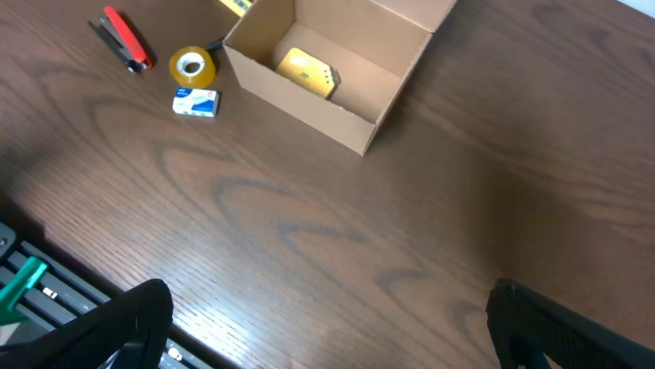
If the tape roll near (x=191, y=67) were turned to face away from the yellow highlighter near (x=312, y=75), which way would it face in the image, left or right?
left
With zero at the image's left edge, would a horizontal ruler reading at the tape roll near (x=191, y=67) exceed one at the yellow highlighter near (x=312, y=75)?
no
